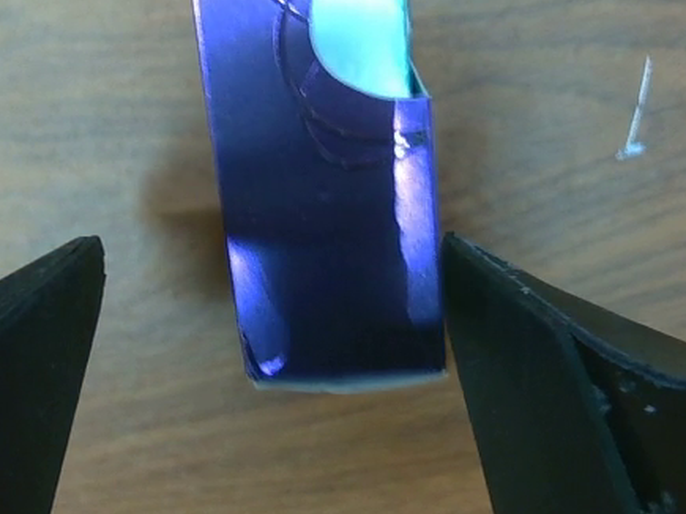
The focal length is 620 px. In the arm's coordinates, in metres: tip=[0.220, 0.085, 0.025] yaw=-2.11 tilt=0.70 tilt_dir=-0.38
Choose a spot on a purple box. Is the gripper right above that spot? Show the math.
Purple box: pixel (309, 150)
Going straight down, the gripper lands at: (268, 251)
Gap right in the picture ≈ 0.012 m
Gap up in the picture ≈ 0.028 m
Picture right, in the arm's axes = (cos(yaw), sin(yaw)) = (cos(-2.11), sin(-2.11)) = (-0.513, -0.858)
Picture up, in the arm's axes = (-sin(yaw), cos(yaw)) = (0.858, -0.513)
Move = gap right × picture right + gap up × picture up = 0.012 × (-0.513, -0.858) + 0.028 × (0.858, -0.513) = (0.018, -0.025) m
New position = tip + move = (0.220, 0.085) + (0.018, -0.025) = (0.238, 0.060) m
Distance to move = √(0.018² + (-0.025)²) = 0.031 m
Lined up (within 0.02 m)? 0.031 ≥ 0.02, so no
